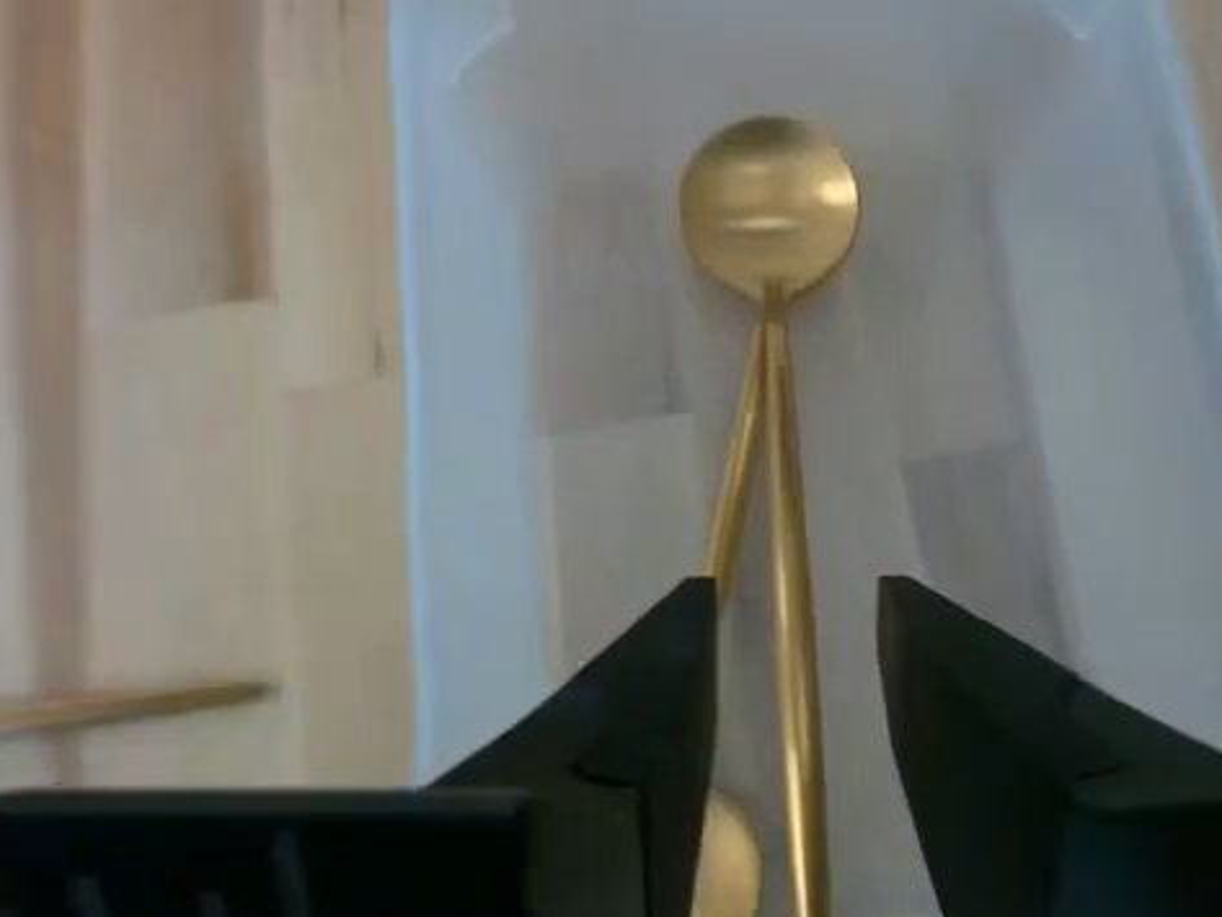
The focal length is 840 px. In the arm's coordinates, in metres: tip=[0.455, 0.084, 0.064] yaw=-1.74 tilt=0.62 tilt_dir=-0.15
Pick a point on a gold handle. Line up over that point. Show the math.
Gold handle: at (789, 517)
Spot straight below the gripper: (784, 651)
Offset right in the image: about 0.001 m
Offset up in the image: about 0.028 m
Image right, in the arm's axes = (cos(yaw), sin(yaw)) = (cos(-1.74), sin(-1.74)) = (-0.168, -0.986)
Image up, in the arm's axes = (-sin(yaw), cos(yaw)) = (0.986, -0.168)
Move = offset right * image right + offset up * image up = 0.001 * (-0.168, -0.986) + 0.028 * (0.986, -0.168) = (0.027, -0.006) m
New position = tip + move = (0.455, 0.084) + (0.027, -0.006) = (0.482, 0.078) m
Length of the move = sqrt(0.027^2 + (-0.006)^2) = 0.028 m
Lined up before moving (within 0.02 m)? 0.028 >= 0.02, so no
